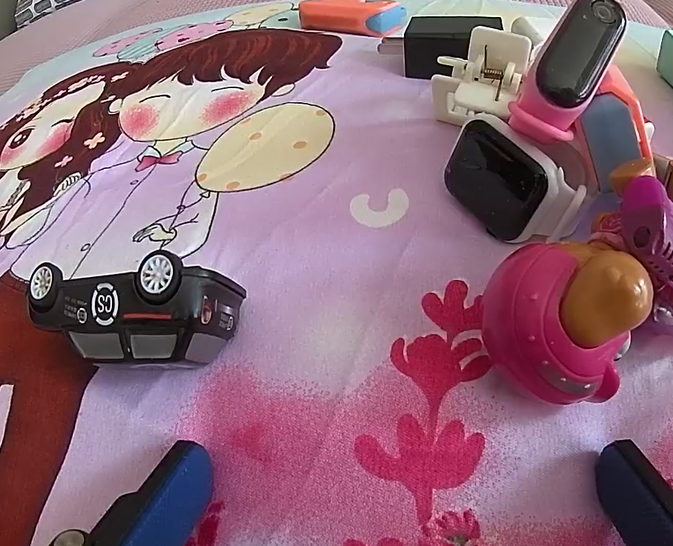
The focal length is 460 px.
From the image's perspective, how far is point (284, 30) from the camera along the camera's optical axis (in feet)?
0.968

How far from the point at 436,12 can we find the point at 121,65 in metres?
0.238

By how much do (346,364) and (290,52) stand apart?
8.58 inches

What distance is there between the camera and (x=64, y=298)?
0.114 meters

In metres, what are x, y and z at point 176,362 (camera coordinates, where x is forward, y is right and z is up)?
(0.116, -0.043, -0.023)

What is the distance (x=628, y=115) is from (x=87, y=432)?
18.2 cm

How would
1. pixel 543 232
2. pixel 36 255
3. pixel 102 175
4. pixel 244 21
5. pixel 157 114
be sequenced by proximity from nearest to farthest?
pixel 543 232
pixel 36 255
pixel 102 175
pixel 157 114
pixel 244 21

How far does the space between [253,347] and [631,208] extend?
10.4cm

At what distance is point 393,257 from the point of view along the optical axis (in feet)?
0.468

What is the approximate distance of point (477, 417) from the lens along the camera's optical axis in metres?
0.104

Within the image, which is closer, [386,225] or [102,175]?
[386,225]

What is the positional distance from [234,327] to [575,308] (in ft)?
0.294

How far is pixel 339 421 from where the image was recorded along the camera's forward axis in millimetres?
109

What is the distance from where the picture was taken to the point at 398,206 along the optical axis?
6.28 inches

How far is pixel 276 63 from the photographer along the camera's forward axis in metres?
0.250

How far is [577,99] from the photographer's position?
10.5 cm

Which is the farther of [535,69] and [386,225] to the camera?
[386,225]

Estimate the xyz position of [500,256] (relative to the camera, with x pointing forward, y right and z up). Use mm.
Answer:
(139, 52, 6)

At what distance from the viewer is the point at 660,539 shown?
0.192 feet

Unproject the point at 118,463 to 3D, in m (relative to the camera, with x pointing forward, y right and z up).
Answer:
(0.108, -0.062, -0.050)

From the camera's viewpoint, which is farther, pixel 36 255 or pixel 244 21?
pixel 244 21

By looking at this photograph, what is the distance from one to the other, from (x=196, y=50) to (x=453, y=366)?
0.933ft

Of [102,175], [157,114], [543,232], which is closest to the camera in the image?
[543,232]
